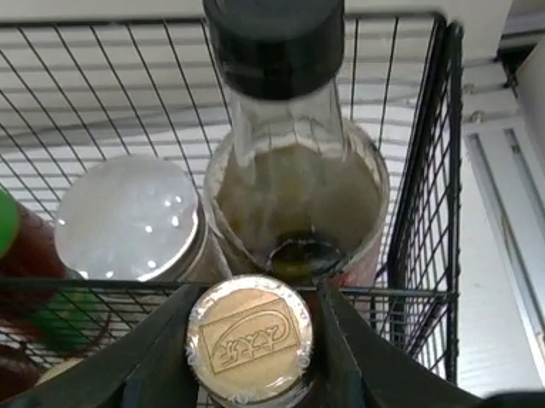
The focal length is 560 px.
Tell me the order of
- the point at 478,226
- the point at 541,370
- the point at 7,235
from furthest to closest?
1. the point at 478,226
2. the point at 541,370
3. the point at 7,235

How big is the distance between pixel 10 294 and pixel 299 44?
18.7 centimetres

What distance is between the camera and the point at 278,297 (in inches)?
4.93

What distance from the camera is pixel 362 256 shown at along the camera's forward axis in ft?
0.638

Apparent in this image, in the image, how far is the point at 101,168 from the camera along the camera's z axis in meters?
0.223

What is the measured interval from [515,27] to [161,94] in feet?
1.017

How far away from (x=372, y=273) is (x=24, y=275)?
14.8cm

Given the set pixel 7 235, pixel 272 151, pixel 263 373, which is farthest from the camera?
pixel 7 235

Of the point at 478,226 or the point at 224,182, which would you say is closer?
the point at 224,182

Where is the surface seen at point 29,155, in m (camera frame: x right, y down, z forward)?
(-0.201, -0.040, 0.468)

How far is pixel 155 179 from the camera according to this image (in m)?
0.218

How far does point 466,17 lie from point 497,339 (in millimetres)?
253

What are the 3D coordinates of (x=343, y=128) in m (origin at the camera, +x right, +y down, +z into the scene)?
(0.022, -0.023, 0.173)

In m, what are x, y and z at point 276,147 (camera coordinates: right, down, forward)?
(0.001, -0.016, 0.162)

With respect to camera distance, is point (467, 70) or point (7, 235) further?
point (467, 70)

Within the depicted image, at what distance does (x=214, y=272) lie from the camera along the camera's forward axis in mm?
228

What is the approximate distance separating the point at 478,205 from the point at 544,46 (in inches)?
6.18

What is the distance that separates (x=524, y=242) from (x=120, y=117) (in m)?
0.342

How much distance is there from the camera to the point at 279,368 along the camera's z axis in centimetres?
11.6

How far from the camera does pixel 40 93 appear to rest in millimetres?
457

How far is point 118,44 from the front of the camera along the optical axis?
0.421m

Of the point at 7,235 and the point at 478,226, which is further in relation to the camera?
the point at 478,226

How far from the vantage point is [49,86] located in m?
0.451
